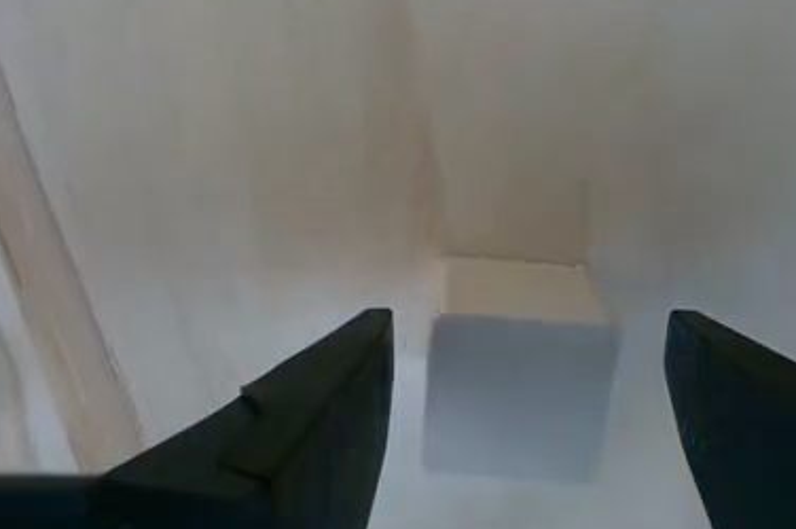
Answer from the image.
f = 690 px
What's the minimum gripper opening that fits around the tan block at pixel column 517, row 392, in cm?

about 3.1 cm

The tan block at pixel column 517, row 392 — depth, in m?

about 0.114 m

